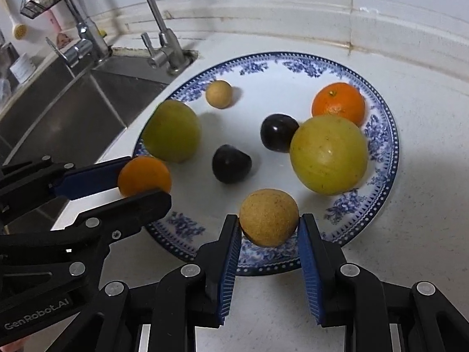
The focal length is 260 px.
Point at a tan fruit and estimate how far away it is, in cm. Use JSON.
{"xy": [268, 218], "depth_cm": 10.8}
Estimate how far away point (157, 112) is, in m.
0.182
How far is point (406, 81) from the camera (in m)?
0.229
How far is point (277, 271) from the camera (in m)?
0.134
